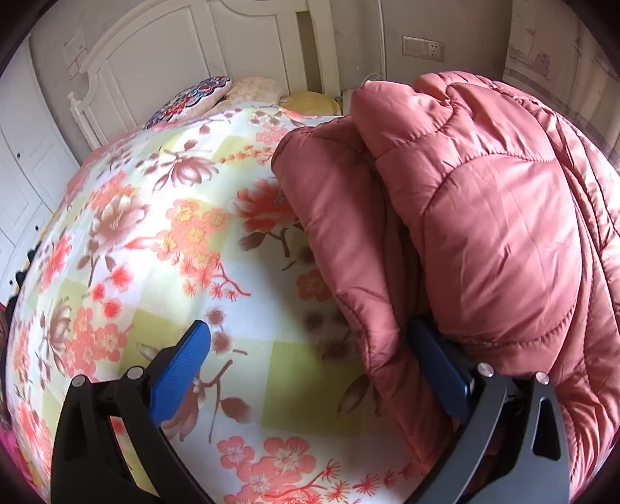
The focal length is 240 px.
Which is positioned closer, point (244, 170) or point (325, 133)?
point (325, 133)

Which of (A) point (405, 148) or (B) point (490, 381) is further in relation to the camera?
(A) point (405, 148)

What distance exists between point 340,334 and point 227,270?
9.7 cm

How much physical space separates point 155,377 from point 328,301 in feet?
0.374

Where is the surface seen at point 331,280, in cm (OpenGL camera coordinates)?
(1.1, -1.2, -11.1)

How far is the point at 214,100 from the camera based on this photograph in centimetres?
60.3

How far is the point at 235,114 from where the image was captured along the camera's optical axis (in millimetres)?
275

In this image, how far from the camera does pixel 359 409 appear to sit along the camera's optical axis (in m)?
0.114

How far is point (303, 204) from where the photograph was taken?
0.126 meters

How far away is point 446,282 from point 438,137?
0.063 metres

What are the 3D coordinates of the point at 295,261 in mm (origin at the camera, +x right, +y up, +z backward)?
(-10, -5, -175)

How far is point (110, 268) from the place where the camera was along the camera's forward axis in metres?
0.148

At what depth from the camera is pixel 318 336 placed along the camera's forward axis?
0.467ft

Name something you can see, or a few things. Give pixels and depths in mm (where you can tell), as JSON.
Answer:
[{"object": "floral bed sheet", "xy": [162, 240], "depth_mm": 175}, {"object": "white headboard", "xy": [186, 50]}, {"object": "wall socket", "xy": [422, 46]}, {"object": "pink quilted padded coat", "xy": [484, 216]}]

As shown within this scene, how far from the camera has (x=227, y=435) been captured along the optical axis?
11.0cm

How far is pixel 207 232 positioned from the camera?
0.632ft

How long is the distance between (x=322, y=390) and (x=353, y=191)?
4.44 inches

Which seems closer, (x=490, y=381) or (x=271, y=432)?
(x=490, y=381)
